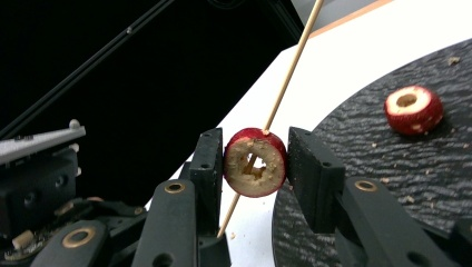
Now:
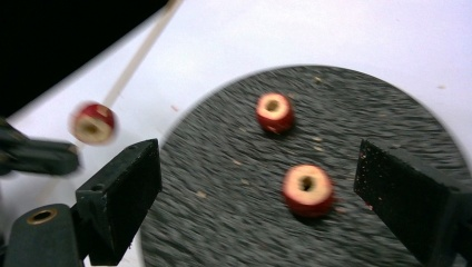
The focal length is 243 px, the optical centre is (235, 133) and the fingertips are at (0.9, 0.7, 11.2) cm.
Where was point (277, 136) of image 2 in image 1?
[425, 134]
